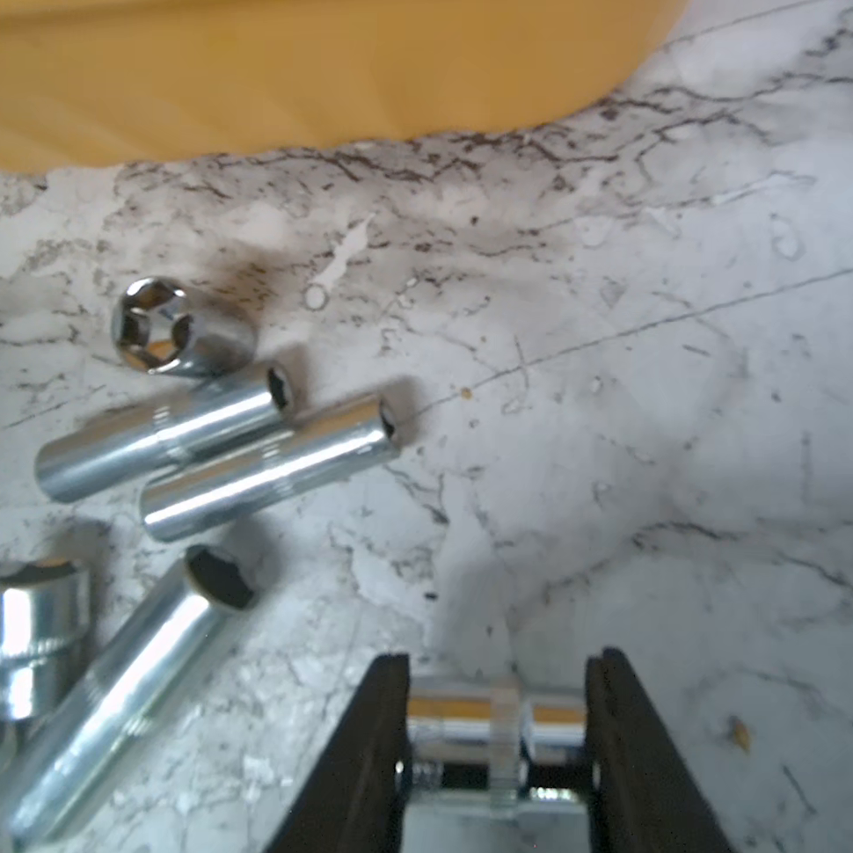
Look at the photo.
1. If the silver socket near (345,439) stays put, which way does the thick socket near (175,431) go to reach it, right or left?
right
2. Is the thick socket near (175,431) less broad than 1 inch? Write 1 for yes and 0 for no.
1
